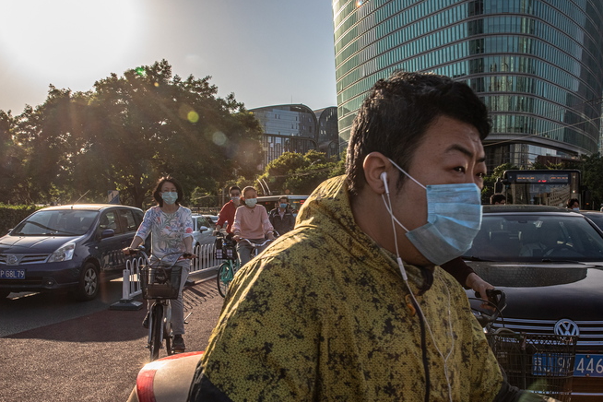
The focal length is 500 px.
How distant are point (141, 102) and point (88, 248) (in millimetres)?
20851

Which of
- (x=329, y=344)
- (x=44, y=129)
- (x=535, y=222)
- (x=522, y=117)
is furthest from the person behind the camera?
(x=522, y=117)

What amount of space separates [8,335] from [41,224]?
3.53m

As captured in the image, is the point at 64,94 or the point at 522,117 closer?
the point at 64,94

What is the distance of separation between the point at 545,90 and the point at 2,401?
8372cm

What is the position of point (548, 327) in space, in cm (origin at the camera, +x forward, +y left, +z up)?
(356, -181, -93)

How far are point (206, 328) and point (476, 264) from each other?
3.72m

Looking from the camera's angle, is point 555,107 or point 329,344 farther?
point 555,107

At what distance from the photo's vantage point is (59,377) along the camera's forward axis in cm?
470

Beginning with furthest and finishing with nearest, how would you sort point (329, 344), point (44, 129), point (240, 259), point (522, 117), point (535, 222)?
point (522, 117) > point (44, 129) > point (240, 259) > point (535, 222) > point (329, 344)

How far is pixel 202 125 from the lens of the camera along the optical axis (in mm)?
29473

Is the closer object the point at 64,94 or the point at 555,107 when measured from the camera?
the point at 64,94

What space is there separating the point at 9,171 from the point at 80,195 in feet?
49.2

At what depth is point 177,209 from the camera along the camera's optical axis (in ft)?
18.1

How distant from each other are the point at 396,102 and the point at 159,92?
96.3ft

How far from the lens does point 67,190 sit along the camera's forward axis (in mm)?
33927

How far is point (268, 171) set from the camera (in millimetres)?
78688

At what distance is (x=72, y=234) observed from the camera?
929 centimetres

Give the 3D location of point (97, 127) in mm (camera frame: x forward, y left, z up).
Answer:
(28064, 10990, 3918)

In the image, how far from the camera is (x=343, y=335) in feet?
3.53

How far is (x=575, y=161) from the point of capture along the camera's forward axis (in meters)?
77.6

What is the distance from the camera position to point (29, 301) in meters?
8.74

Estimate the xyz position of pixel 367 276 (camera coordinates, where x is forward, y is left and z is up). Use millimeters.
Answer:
(1184, -158, -179)
